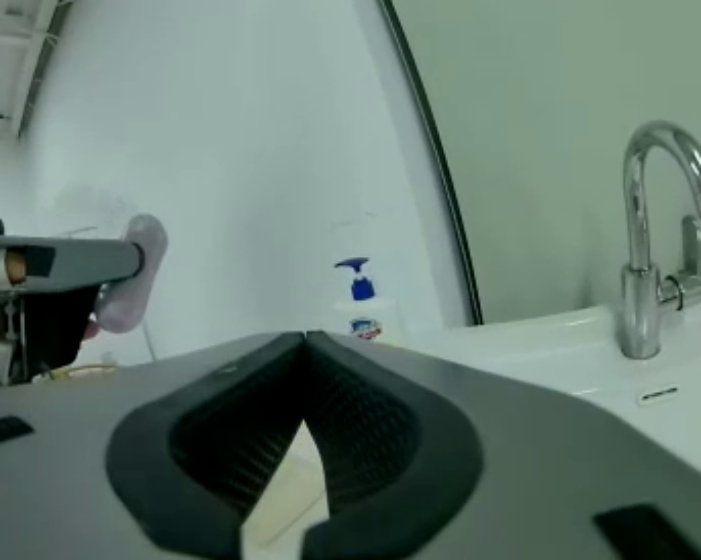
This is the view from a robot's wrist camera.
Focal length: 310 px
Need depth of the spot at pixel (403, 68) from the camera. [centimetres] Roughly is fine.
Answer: Around 51 cm.
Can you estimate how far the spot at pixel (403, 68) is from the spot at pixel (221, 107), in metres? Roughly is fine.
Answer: Around 0.42 m.
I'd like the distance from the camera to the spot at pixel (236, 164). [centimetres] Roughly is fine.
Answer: Around 61 cm.
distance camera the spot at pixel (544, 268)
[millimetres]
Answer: Around 540 mm.
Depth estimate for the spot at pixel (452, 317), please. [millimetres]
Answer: Around 545 mm.
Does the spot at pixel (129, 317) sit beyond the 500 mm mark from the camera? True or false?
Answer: False.
